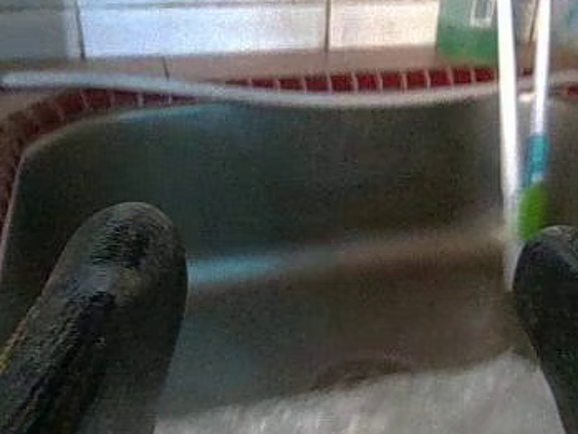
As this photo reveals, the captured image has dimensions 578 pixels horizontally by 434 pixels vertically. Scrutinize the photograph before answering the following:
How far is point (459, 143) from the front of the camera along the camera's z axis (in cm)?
50.2

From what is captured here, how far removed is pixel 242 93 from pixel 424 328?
208mm

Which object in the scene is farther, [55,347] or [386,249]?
[386,249]

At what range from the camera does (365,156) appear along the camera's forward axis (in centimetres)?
48.8

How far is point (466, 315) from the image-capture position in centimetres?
48.5

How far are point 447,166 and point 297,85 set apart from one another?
134 mm

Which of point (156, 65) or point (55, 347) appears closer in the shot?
point (55, 347)

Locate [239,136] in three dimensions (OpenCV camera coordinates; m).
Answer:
(-0.034, -0.055, 0.457)

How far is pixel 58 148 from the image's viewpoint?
40.1 cm

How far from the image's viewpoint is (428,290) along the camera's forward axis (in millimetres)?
508

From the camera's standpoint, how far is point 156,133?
0.442m

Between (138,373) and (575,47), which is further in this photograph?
(575,47)

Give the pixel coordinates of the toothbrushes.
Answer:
[534,156]

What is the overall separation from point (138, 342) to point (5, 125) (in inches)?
13.78

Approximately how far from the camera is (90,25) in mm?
487

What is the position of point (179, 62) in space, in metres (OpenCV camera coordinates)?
(-0.080, -0.114, 0.495)

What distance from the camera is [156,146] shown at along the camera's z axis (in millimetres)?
445

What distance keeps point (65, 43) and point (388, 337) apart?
0.312 m
